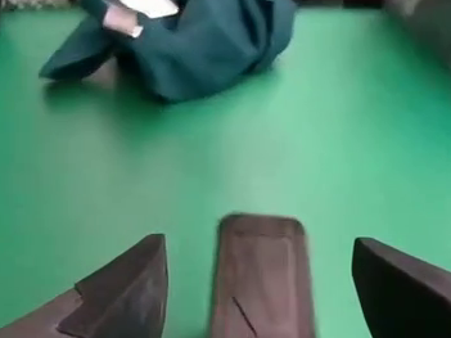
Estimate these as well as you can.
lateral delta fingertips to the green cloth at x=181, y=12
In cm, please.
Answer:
Left by 5.2 centimeters.
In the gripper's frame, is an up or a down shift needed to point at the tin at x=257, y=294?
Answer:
Down.
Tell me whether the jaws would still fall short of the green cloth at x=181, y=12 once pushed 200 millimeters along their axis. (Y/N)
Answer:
Y.
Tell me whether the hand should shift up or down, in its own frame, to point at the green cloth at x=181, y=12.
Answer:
Up.
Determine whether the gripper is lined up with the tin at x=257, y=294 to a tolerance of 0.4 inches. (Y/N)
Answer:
N.
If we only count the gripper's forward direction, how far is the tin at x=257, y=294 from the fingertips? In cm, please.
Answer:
0.9 centimeters.
